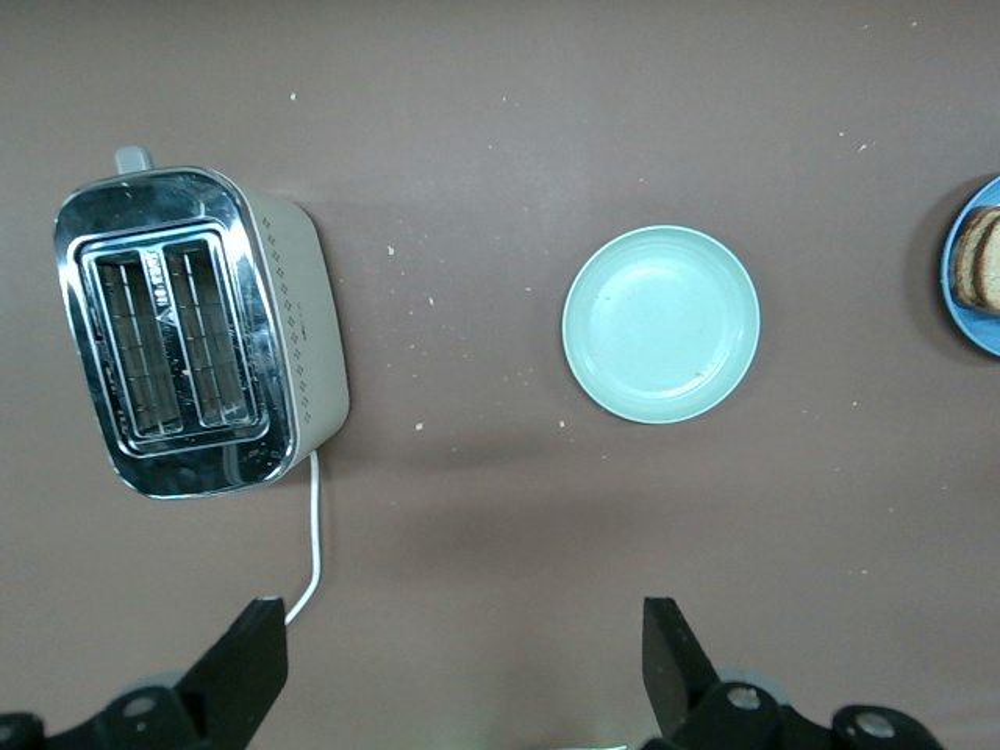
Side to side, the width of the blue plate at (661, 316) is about 197 millimetres.
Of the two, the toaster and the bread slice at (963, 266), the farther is the bread slice.
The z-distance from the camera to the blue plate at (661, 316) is 619 millimetres.
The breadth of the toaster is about 210 millimetres.
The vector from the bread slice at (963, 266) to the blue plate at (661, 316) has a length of 301 millimetres.
